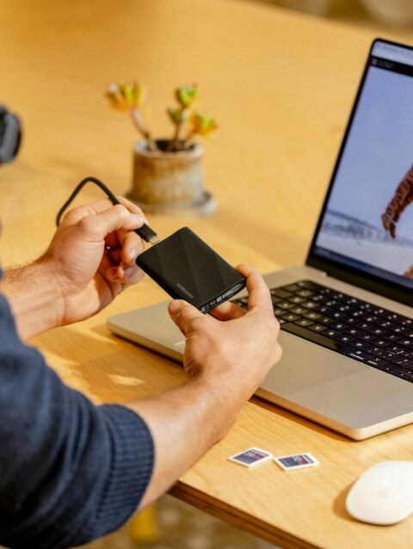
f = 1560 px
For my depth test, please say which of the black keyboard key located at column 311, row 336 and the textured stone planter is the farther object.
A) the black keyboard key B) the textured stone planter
B)
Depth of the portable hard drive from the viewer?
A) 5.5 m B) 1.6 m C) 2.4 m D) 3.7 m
B)
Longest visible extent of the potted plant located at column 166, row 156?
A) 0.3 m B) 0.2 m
B)
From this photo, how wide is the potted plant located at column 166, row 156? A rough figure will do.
0.1 m.
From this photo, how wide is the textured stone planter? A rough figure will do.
0.1 m.
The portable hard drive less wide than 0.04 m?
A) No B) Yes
A)
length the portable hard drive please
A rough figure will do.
0.1 m.
